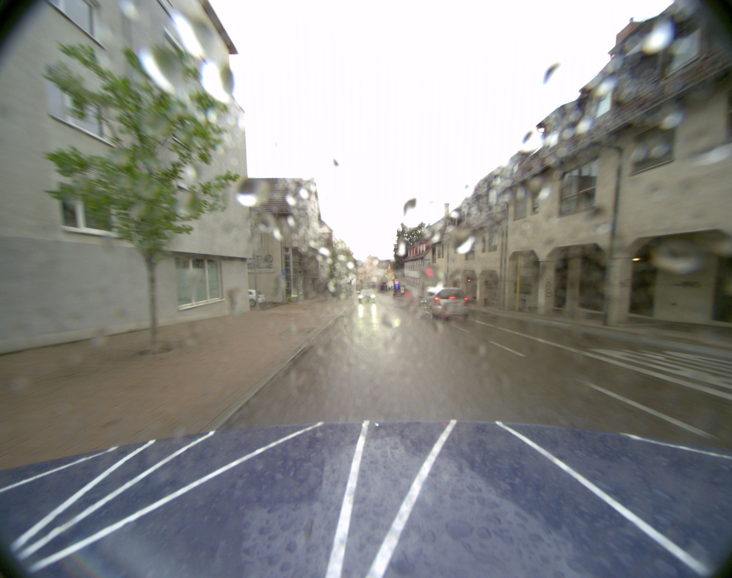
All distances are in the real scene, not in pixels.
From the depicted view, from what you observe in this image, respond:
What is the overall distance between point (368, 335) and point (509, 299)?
11.5 meters

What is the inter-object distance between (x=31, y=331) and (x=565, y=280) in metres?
21.8

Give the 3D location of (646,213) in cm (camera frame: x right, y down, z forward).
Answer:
(895, -250, 825)

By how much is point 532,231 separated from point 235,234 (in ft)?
53.3

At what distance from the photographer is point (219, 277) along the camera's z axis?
44.3ft

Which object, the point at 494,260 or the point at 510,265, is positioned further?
the point at 494,260

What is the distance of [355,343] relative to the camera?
779 cm

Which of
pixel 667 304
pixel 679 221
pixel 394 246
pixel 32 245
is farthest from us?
pixel 394 246

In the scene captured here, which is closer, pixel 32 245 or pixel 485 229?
pixel 32 245

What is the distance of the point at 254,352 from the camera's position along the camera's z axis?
21.7 feet

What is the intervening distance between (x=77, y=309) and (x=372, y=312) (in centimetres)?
1318

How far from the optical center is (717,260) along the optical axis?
8746 mm

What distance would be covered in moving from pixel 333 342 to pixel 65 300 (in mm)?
6913

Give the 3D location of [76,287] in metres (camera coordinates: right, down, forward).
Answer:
(-7.63, -0.11, 6.75)

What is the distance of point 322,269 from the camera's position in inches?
1350

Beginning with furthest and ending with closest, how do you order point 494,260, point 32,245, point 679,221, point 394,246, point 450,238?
point 394,246 → point 450,238 → point 494,260 → point 679,221 → point 32,245

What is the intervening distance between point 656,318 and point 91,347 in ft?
64.2

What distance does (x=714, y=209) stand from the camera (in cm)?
665

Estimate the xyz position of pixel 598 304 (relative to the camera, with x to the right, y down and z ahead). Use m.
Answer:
(11.84, 0.66, 13.17)

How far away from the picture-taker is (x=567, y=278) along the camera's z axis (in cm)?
1519

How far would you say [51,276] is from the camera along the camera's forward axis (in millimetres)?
6209

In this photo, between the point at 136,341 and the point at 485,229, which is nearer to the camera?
the point at 136,341

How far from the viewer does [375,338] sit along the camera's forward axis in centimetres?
859
